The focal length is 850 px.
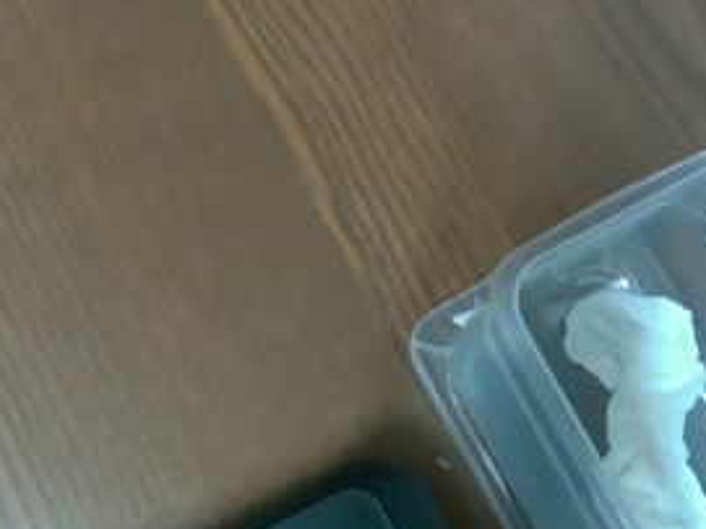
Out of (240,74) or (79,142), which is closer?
(79,142)

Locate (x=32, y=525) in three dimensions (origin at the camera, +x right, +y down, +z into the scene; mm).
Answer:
(-128, 105, 339)

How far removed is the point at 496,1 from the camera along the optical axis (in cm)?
47.3

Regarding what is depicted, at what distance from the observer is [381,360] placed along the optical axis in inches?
15.43

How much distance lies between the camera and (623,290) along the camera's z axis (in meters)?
0.40

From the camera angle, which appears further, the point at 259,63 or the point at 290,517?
the point at 259,63

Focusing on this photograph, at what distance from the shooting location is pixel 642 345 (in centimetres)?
38.5

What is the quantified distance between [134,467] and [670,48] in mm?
373

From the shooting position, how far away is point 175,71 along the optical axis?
41.7 centimetres

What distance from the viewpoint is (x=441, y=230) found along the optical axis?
0.42m

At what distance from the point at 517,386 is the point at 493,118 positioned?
154 millimetres

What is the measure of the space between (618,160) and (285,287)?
0.20 m

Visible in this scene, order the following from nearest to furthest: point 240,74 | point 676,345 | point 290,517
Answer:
point 290,517
point 676,345
point 240,74

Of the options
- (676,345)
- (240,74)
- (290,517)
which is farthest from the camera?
(240,74)

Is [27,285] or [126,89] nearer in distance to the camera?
[27,285]

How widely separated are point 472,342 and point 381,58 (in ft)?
0.52

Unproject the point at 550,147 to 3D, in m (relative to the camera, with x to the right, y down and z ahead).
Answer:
(0.106, -0.062, 0.451)

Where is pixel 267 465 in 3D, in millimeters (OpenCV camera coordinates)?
(-37, 87, 365)

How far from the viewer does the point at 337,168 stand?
419mm

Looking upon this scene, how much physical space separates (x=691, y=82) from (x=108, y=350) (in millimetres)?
353

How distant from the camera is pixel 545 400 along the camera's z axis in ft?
1.17

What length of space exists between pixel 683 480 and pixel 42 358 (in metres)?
0.29

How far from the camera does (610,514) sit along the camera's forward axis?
343mm
